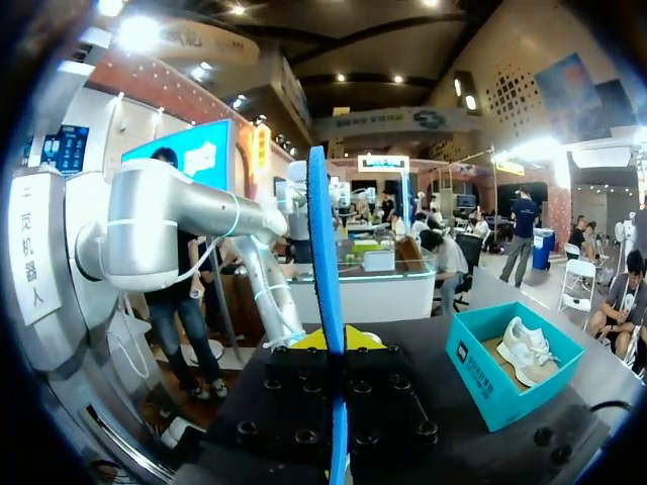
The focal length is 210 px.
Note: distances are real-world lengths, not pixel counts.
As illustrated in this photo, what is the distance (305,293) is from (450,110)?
22.174 feet

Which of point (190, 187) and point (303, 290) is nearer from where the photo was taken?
point (190, 187)

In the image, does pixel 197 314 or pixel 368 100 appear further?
pixel 368 100

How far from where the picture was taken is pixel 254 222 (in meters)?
0.478

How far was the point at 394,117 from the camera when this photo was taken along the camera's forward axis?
5521mm

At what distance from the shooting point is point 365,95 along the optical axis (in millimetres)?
5360

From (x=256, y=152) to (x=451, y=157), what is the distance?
222.33 inches

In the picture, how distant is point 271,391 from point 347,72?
6.375 m

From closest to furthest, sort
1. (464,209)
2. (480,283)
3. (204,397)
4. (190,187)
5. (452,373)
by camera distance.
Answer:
(190,187) < (452,373) < (204,397) < (480,283) < (464,209)

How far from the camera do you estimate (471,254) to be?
207.1cm

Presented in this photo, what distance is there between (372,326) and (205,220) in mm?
700

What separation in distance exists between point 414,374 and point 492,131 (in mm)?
6677

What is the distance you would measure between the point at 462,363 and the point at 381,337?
0.320 m

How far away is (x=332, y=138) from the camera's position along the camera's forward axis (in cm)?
612.2

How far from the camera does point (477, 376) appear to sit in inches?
14.42

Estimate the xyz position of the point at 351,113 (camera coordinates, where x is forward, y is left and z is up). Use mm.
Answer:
(5753, -412, 4261)

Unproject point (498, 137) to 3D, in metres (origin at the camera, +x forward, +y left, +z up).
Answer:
(4.079, -4.497, 3.099)

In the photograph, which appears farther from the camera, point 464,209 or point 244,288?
point 464,209

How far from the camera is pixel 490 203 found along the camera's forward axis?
16.145 feet

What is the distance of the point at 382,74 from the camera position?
14.136ft

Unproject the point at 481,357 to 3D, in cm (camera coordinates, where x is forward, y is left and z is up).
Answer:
(37.1, -34.0, -25.8)

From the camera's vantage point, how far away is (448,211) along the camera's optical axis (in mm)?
5709

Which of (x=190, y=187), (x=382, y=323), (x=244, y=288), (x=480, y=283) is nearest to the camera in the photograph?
(x=190, y=187)
